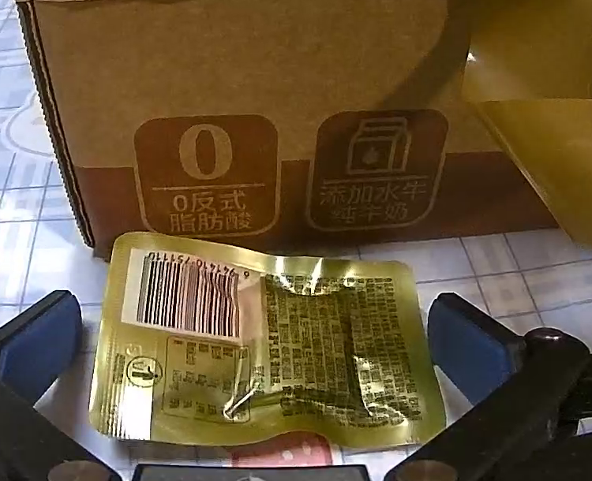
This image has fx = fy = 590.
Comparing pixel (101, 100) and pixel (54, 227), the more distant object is pixel (54, 227).
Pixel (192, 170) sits 15.2 cm from the camera.
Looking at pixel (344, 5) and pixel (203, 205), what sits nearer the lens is pixel (344, 5).
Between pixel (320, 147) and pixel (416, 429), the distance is 7.8 cm.
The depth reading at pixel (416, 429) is 14.9 cm.
